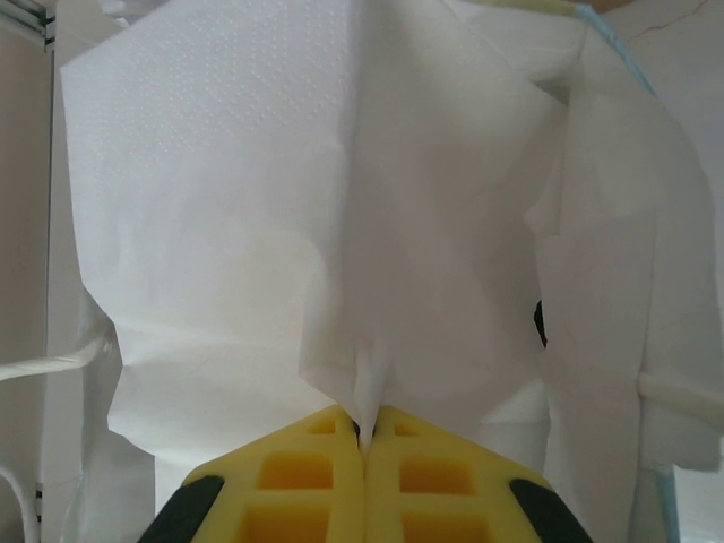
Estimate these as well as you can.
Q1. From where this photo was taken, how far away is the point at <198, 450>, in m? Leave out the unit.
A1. 0.117

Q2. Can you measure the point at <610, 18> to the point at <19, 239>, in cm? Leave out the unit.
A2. 72.3

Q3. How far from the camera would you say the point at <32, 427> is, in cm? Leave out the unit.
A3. 57.3

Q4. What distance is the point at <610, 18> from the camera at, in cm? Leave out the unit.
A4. 30.9

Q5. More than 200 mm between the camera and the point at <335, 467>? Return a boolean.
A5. false

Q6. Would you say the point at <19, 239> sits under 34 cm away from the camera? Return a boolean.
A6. false

